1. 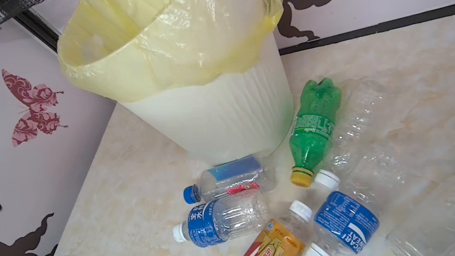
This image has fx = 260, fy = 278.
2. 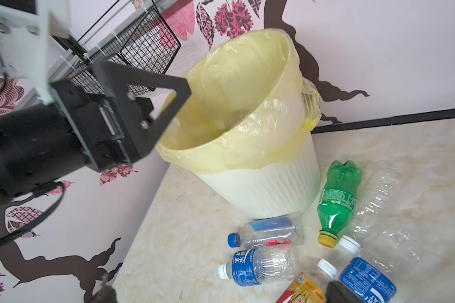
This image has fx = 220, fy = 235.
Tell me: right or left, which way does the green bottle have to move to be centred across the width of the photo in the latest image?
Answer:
left
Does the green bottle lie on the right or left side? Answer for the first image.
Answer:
right
